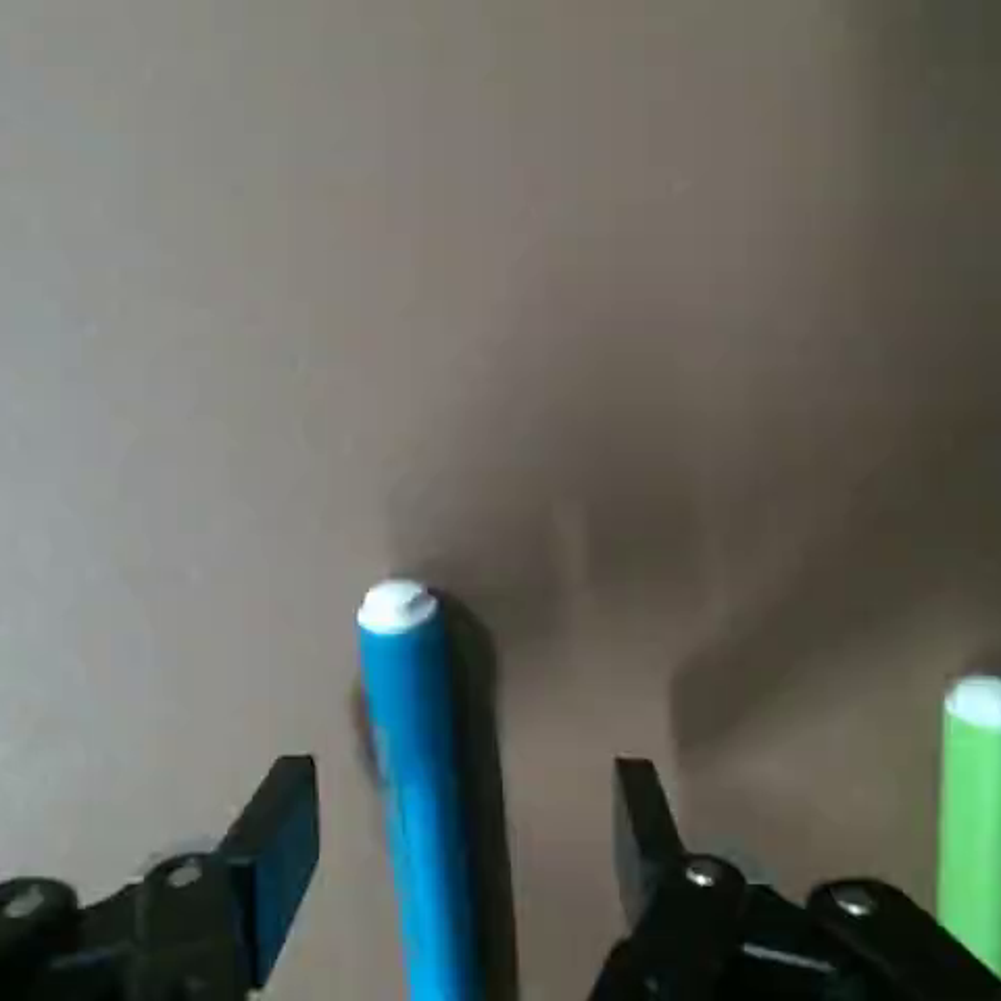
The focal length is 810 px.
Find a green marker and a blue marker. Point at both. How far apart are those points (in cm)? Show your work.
Green marker: pixel (985, 728), depth ≈ 15.9 cm
Blue marker: pixel (401, 637), depth ≈ 14.7 cm
Gap in the image plane ≈ 11.6 cm
Depth gap = 15.9 - 14.7 = 1.2 cm
Total distance = sqrt(gap in the image plane^2 + depth gap^2) = sqrt(11.6^2 + 1.2^2) = 11.7 cm
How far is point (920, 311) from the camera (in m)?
0.150
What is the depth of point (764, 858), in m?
0.175
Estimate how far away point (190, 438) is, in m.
0.148
